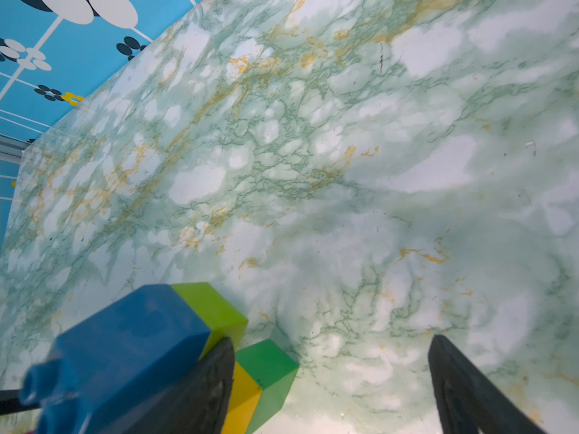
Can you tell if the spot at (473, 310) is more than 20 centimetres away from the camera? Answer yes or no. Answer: No.
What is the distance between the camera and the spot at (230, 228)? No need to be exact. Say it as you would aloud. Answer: Twenty-three centimetres.
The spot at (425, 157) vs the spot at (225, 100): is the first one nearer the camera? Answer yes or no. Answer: Yes.
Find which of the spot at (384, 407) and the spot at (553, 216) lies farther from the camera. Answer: The spot at (384, 407).
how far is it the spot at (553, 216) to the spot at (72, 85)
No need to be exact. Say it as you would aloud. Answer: Sixty-eight centimetres.
